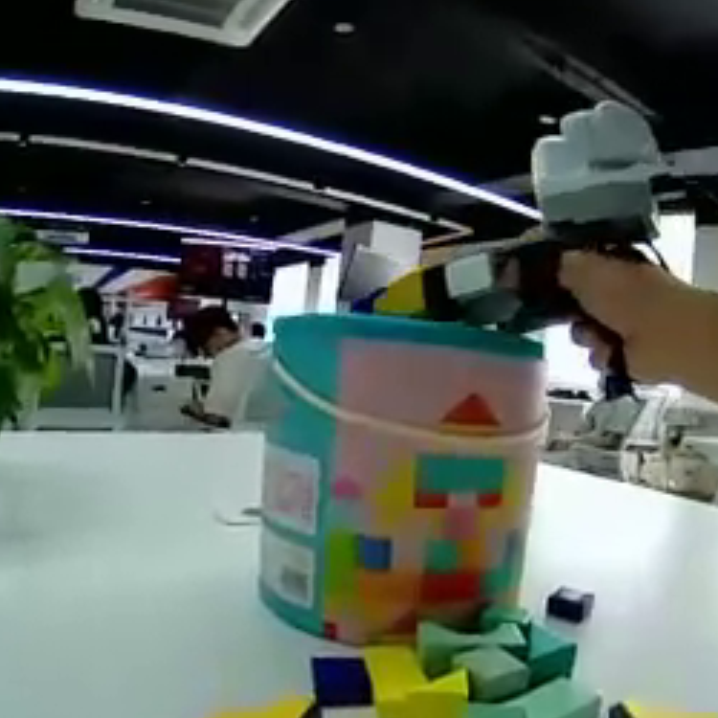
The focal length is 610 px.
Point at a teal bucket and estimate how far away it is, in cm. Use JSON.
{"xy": [406, 429], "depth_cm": 34.3}
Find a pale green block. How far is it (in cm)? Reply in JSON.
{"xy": [498, 673], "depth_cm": 28.9}
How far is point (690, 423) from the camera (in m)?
4.556
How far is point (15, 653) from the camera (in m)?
0.265
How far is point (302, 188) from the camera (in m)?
5.500
